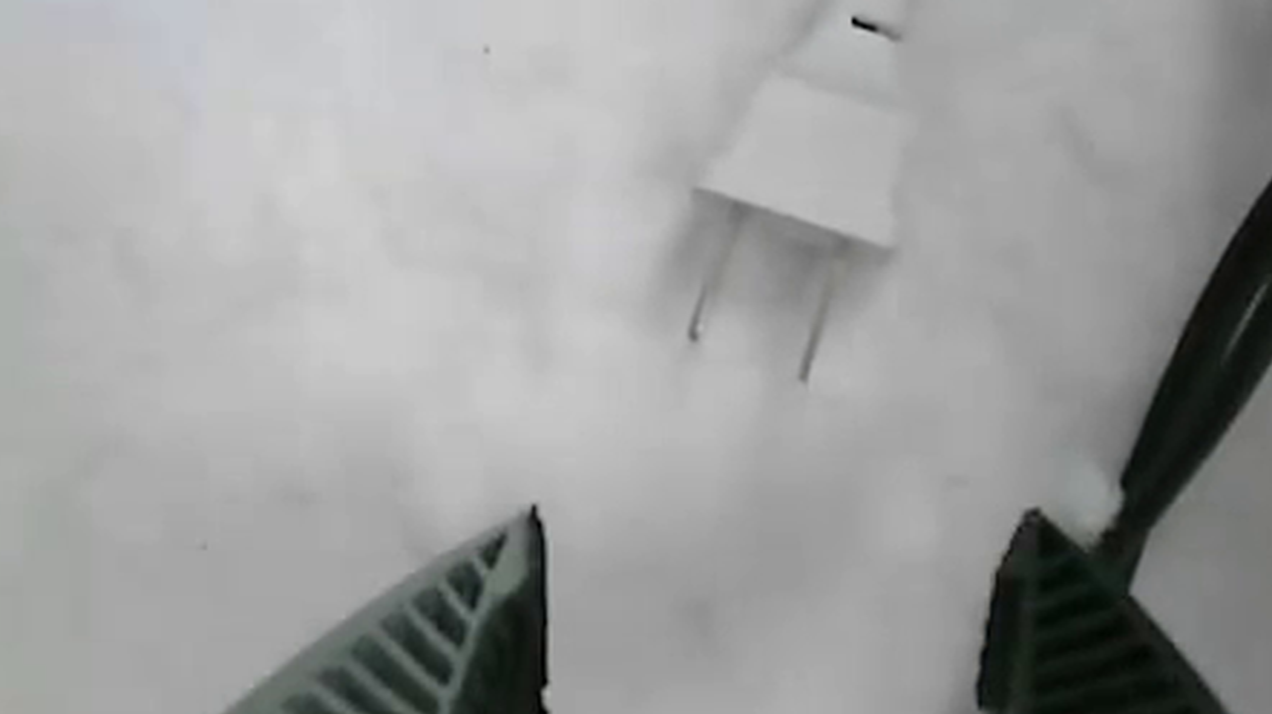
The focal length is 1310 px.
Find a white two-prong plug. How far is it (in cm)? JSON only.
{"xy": [810, 159], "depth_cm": 13.2}
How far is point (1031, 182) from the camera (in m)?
0.132
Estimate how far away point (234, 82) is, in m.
0.148
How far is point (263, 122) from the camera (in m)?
0.147
